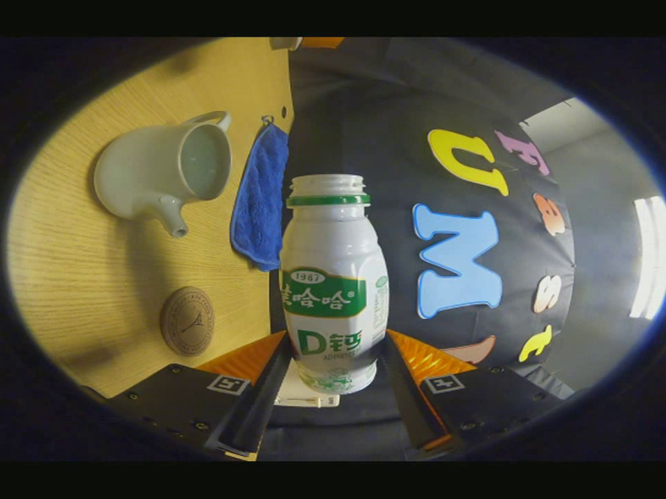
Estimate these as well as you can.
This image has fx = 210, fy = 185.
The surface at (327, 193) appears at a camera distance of 0.10m.
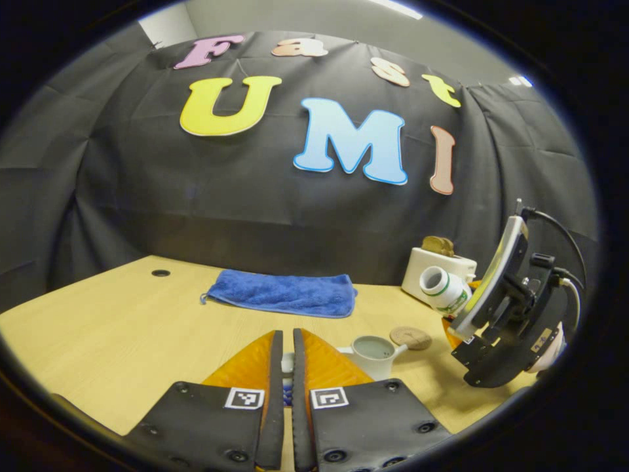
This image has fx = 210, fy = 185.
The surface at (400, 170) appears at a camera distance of 0.72m.
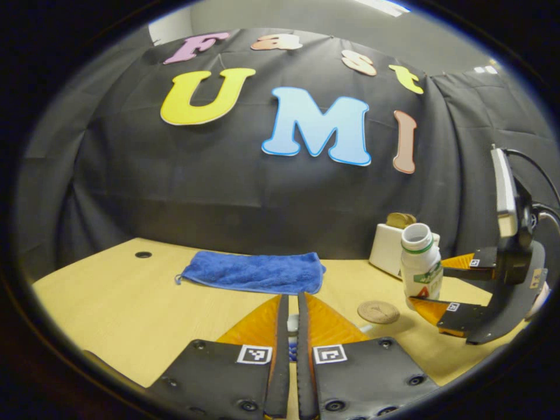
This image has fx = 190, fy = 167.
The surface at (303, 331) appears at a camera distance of 0.08m.
